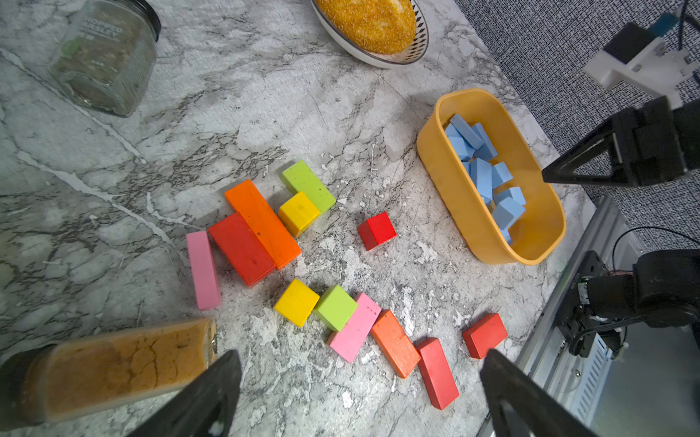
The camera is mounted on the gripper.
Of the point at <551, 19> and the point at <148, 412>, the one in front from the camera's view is the point at <148, 412>.
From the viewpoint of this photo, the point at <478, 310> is 33 centimeters away.
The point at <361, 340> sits 24 centimeters from the camera.
